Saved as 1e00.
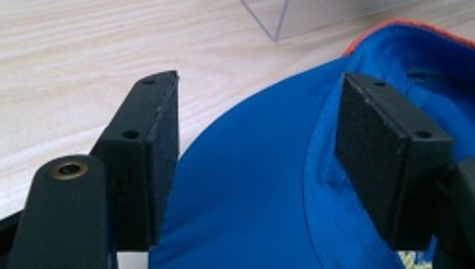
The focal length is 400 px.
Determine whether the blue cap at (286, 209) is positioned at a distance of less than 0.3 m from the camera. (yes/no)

Yes

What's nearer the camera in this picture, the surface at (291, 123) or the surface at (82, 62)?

The surface at (291, 123)

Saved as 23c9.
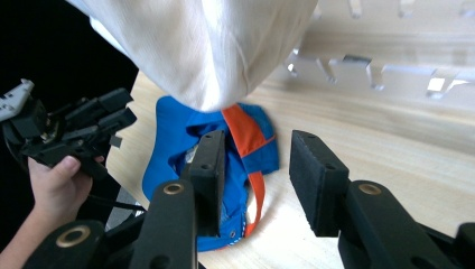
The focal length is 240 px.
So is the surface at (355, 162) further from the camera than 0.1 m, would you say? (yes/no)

Yes

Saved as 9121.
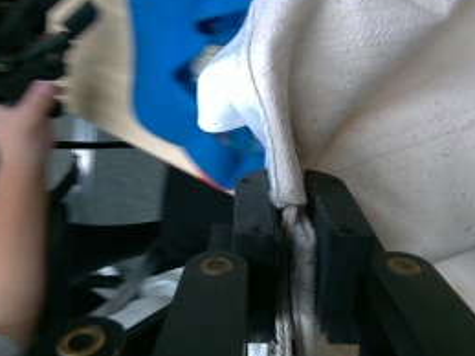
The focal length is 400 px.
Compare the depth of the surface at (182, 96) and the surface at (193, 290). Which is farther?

The surface at (182, 96)

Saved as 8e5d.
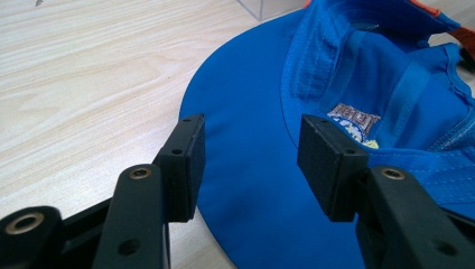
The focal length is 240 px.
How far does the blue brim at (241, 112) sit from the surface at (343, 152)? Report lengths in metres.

0.079 m

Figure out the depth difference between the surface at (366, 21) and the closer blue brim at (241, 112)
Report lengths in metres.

0.045 m

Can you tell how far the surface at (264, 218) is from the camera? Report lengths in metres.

0.129 m

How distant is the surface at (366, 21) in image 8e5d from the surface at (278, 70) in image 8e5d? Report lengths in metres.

0.097 m

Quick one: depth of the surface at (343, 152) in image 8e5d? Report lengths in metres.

0.072 m

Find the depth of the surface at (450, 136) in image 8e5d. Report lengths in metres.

0.138 m

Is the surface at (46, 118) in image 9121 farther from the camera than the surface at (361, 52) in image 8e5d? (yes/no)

Yes

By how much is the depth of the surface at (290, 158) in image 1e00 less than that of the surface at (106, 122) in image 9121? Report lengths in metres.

0.319 m

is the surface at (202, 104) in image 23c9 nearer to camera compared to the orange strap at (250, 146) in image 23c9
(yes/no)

Yes

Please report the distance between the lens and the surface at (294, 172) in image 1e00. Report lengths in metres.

0.170 m

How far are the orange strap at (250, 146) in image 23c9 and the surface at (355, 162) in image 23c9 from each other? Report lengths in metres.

0.102 m

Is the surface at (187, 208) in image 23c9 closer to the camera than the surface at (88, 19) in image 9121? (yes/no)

Yes

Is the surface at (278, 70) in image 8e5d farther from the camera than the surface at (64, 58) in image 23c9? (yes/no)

No

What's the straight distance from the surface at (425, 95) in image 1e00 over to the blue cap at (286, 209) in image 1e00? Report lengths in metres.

0.095 m

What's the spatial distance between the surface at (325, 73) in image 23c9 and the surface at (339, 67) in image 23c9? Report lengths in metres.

0.026 m

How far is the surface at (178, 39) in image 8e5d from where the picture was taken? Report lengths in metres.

0.209 m

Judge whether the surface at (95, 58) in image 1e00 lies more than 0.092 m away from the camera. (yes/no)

Yes

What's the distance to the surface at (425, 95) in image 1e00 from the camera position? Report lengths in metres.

0.200 m

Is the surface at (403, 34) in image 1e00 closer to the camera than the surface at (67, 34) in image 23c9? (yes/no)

Yes

